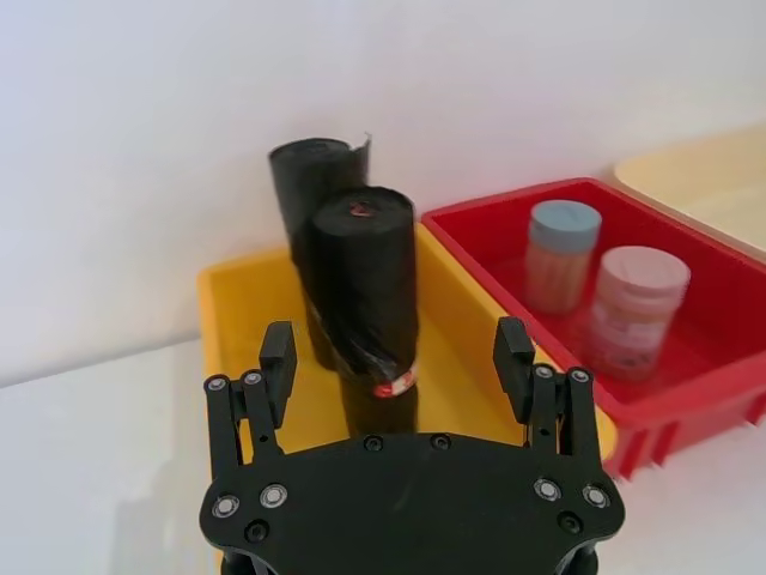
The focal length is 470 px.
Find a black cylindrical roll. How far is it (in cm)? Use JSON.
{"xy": [363, 232], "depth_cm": 19.0}
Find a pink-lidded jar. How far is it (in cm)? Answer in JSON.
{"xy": [642, 282], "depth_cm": 28.4}
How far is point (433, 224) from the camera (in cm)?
38.8
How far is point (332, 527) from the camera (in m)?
0.09
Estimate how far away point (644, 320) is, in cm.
29.2
